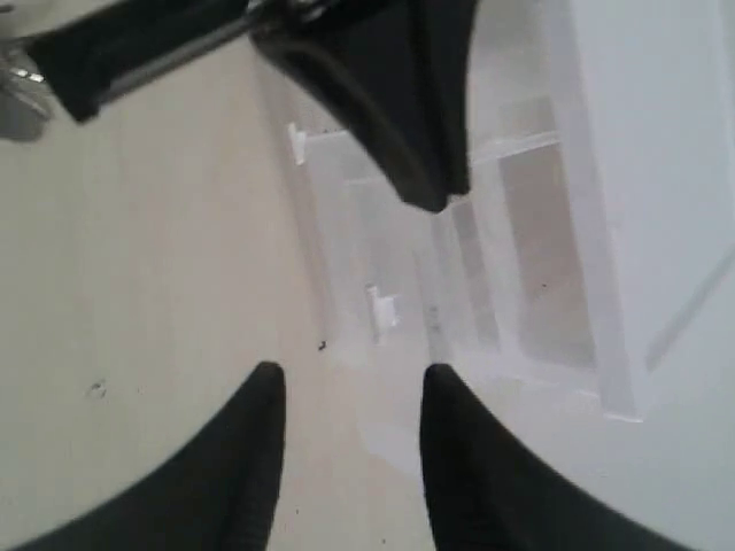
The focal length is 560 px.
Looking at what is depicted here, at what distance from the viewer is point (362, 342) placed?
0.45 metres

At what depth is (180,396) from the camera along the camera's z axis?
35.3 centimetres

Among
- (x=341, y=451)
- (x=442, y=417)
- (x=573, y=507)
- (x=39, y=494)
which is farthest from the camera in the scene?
(x=341, y=451)

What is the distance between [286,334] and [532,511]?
1.146ft

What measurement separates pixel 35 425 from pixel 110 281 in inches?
3.27

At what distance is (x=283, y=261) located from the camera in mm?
409

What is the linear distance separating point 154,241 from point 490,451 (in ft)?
0.99

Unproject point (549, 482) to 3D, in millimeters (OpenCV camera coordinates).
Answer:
(24, 31, 76)

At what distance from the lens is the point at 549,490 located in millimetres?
74

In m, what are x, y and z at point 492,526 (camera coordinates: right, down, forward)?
(0.016, 0.036, 0.074)

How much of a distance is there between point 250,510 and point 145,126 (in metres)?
0.30

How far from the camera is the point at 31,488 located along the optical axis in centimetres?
29.5

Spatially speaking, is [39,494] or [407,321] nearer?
[39,494]

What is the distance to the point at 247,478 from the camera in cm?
8.3

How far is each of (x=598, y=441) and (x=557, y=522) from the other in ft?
1.71

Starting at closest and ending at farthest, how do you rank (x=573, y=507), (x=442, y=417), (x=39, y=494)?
(x=573, y=507), (x=442, y=417), (x=39, y=494)

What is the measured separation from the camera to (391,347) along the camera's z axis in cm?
45.9

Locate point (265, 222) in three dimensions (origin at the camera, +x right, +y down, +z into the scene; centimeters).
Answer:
(-7.1, -2.2, 40.0)

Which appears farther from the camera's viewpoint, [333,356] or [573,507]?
[333,356]

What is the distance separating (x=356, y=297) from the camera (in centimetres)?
44.7

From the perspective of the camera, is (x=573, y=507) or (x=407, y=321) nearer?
(x=573, y=507)

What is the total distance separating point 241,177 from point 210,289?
0.08 meters

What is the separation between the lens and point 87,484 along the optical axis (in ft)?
1.03
